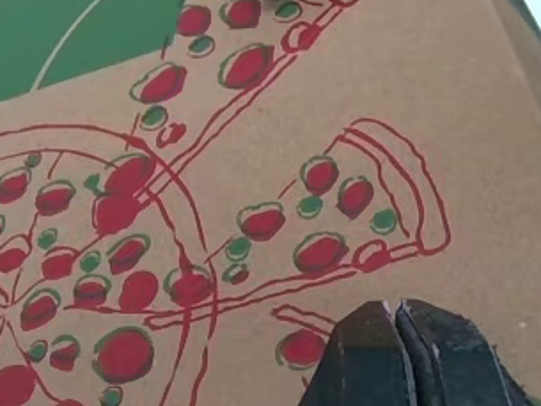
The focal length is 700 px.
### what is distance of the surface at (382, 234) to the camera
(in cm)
About 11.7 cm.

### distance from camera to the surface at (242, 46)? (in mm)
Maybe 157 mm.

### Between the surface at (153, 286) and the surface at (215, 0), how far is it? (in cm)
About 7.5 cm, straight-line.

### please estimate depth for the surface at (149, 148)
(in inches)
Around 5.8 in.

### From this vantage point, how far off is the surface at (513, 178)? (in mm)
Somewhere near 114 mm.

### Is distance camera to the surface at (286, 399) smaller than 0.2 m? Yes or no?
Yes

